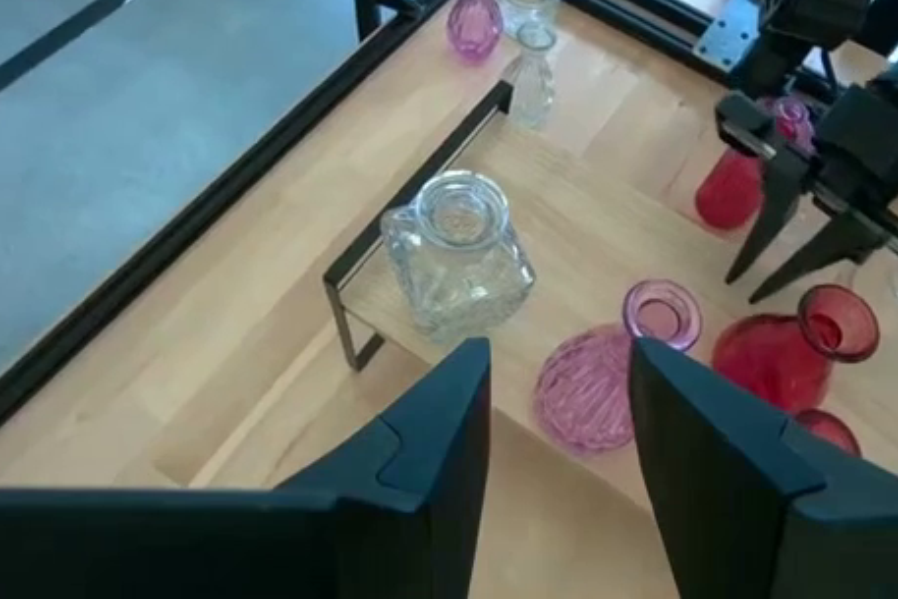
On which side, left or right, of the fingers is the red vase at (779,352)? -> Right
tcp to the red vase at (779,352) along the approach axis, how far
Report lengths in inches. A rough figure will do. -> 8 in
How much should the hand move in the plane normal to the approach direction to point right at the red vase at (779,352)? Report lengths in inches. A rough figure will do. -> Right by 6 in, down by 5 in
